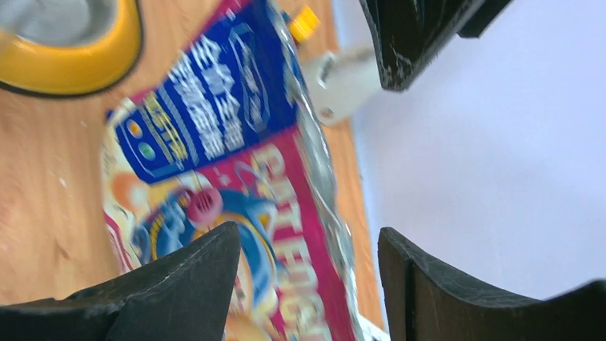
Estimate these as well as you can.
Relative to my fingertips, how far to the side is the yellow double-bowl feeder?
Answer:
25 cm to the left.
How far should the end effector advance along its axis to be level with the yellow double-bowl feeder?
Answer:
26 cm.
